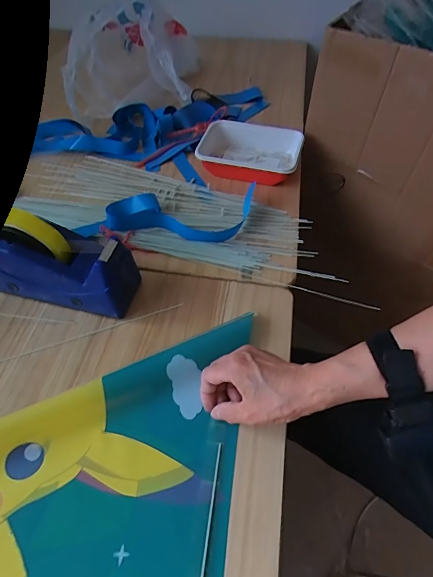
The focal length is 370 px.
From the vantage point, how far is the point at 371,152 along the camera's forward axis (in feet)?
2.076

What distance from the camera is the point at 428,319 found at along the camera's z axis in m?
0.291

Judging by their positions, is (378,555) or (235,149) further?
(378,555)

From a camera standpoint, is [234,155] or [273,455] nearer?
[273,455]

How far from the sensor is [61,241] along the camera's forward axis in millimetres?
428

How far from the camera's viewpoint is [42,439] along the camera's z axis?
381 millimetres

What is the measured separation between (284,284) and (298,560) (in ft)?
1.973

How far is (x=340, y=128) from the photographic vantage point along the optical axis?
2.002ft

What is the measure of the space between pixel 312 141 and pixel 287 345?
1.297 ft

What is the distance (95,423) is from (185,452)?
10.1 cm

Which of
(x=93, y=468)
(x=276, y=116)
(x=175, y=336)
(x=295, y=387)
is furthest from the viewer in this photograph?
(x=276, y=116)

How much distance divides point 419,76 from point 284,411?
1.608 feet

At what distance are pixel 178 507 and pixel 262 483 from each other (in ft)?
0.273

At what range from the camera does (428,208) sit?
0.585 m

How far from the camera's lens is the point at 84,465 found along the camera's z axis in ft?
1.211

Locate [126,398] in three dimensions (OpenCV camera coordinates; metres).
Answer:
(-0.098, 0.119, 0.397)

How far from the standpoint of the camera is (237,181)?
0.625 meters

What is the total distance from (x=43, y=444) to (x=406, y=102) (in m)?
0.660

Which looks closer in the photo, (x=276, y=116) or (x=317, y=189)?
(x=317, y=189)

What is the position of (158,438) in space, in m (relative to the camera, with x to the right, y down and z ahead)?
(-0.060, 0.157, 0.384)

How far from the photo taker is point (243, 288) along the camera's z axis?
19.47 inches

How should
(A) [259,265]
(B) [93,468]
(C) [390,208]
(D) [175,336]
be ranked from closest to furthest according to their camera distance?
(B) [93,468] → (D) [175,336] → (A) [259,265] → (C) [390,208]

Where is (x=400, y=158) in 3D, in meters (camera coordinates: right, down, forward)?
(0.316, -0.224, 0.624)
